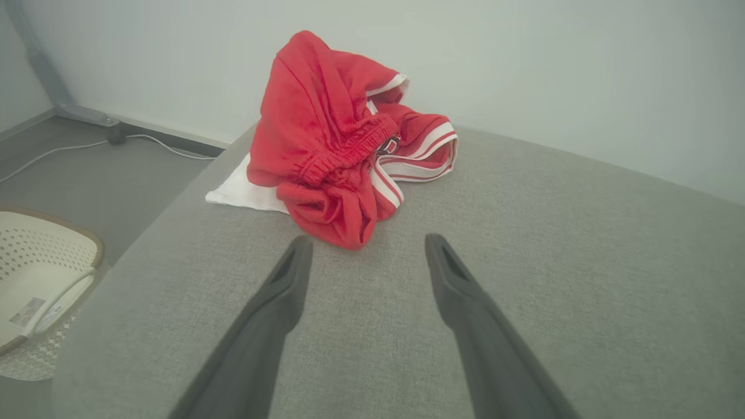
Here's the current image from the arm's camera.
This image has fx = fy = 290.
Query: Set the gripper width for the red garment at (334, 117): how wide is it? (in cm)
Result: Approx. 15.4 centimeters
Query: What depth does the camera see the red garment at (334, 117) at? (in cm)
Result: Approx. 25.2 centimeters
